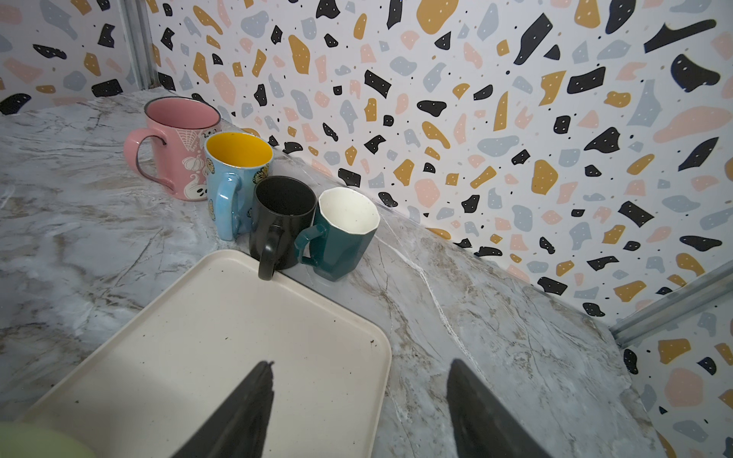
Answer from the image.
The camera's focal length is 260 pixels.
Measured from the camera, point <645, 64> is 0.355 m away.
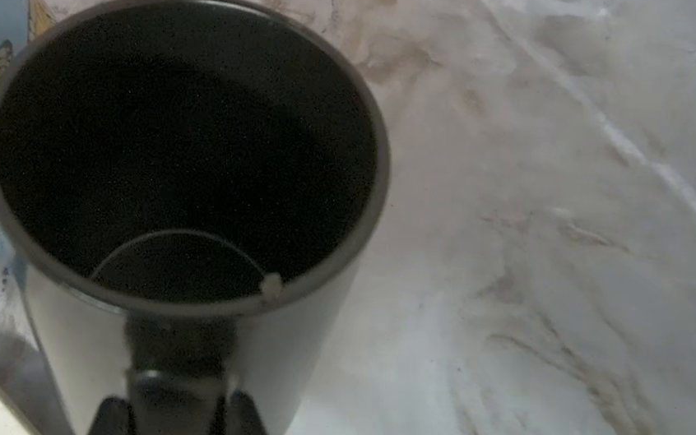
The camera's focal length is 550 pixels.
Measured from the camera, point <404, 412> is 0.198 m away.
